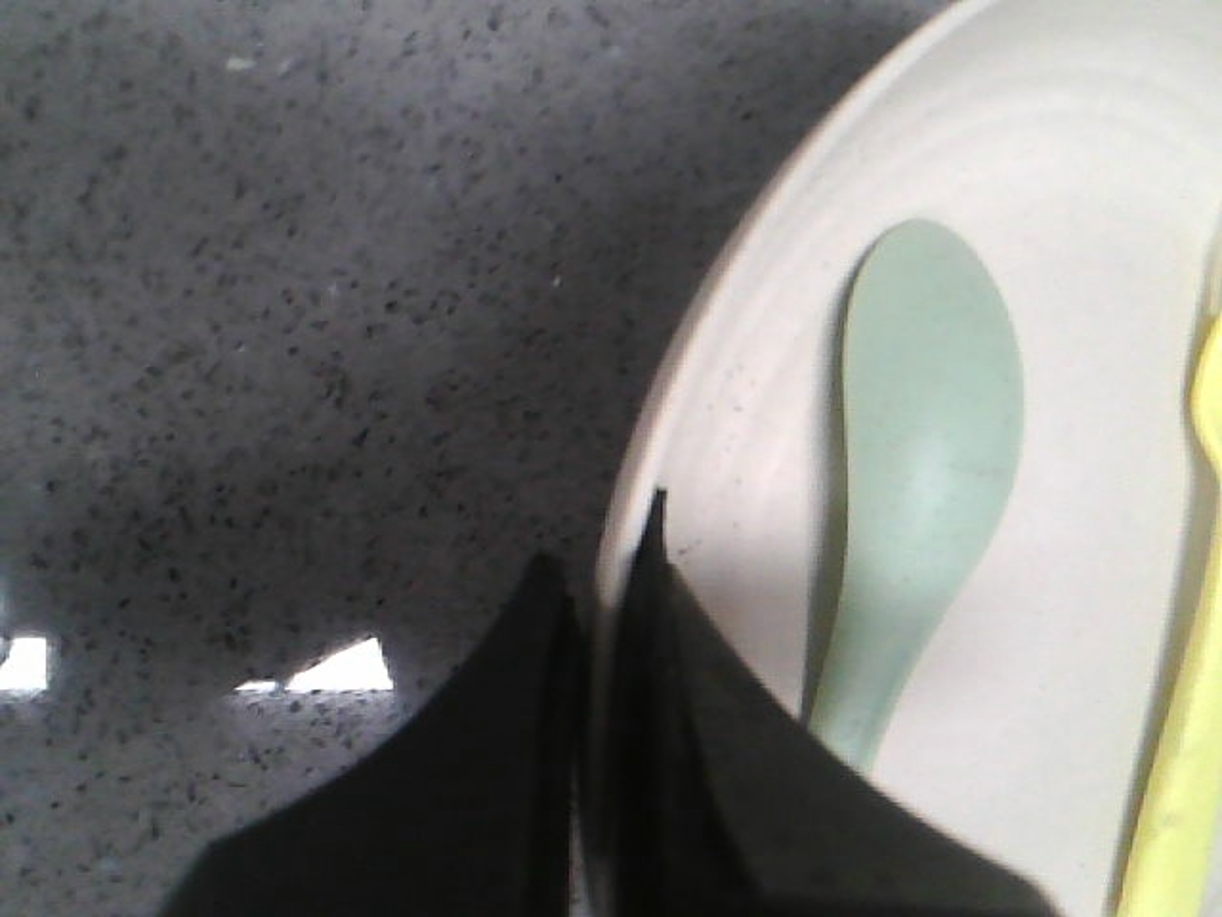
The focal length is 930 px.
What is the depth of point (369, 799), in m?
0.065
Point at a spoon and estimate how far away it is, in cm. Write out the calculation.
Location: (930, 348)
Edges: (899, 690), (948, 231)
Span in the image = √((948 − 899)² + (690 − 231)²) = 462 px
True span ≈ 8.5 cm
Depth = focal length × true span ÷ span in the image = 930 × 8.5 ÷ 462 = 17.1 cm
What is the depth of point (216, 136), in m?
0.182
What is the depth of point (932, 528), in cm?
17.6
